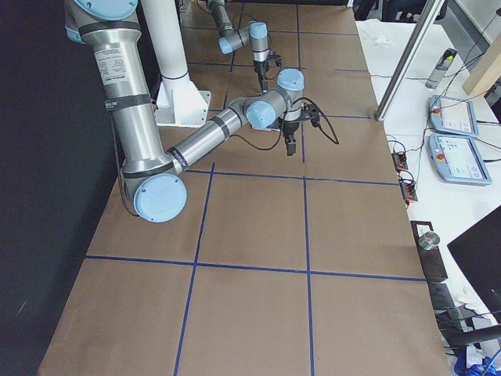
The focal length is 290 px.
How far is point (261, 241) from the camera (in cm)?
107.1
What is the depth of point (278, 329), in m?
0.91
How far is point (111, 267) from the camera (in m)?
1.02
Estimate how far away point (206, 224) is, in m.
1.12
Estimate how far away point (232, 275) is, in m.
1.00
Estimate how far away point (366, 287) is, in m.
0.98
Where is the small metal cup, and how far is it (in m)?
(427, 240), 1.086 m
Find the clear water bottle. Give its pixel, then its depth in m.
(441, 67), 1.676 m
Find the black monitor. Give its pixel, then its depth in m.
(477, 250), 0.886 m
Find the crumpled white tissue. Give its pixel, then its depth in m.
(382, 41), 2.036 m
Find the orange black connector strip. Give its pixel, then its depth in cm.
(408, 189), 128.3 cm
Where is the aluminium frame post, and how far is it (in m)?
(430, 15), 1.019 m
